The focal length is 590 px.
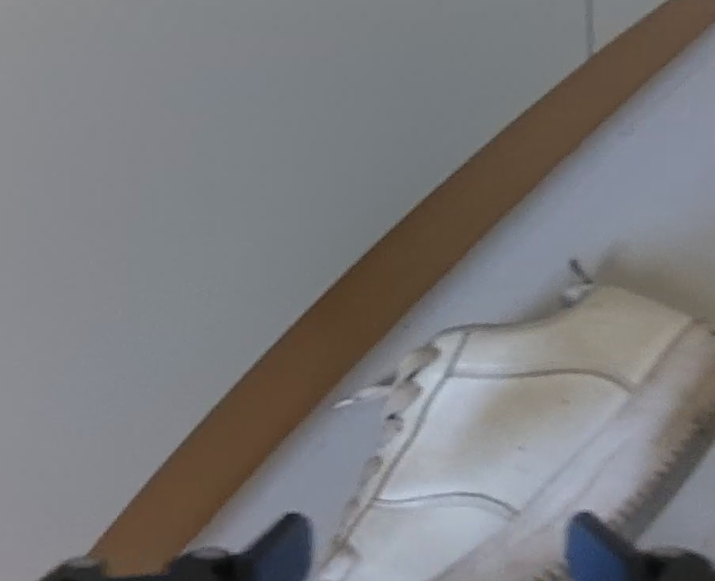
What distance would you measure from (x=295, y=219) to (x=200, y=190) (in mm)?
54

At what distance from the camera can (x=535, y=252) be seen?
1.216ft

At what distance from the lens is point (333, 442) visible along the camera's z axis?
1.111ft

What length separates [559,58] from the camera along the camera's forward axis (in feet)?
1.045

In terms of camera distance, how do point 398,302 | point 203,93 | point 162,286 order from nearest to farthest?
point 203,93 → point 162,286 → point 398,302

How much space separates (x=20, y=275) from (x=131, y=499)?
0.467 ft

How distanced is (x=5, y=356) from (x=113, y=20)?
117 mm

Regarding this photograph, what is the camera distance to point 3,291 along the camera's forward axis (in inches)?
6.69

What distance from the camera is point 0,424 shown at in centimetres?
18.9

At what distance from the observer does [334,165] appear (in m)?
0.253

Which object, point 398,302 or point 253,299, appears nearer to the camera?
point 253,299

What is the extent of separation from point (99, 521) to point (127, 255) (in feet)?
0.460

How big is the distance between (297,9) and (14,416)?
0.593ft

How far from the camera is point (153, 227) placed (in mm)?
205

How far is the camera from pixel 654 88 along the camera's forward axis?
1.406 ft

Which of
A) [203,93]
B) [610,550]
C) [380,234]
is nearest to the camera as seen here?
[610,550]

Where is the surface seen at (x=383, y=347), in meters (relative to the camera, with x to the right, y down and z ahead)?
(0.016, 0.036, 0.364)

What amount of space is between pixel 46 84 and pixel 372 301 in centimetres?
22.7

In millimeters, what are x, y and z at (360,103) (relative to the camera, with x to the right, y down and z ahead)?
(-1, -80, 242)

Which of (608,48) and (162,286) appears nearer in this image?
(162,286)

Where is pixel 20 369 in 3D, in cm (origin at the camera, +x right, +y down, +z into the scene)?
(-12.5, 2.3, 18.8)

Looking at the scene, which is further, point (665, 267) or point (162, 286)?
point (665, 267)

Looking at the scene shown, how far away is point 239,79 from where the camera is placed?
7.73 inches
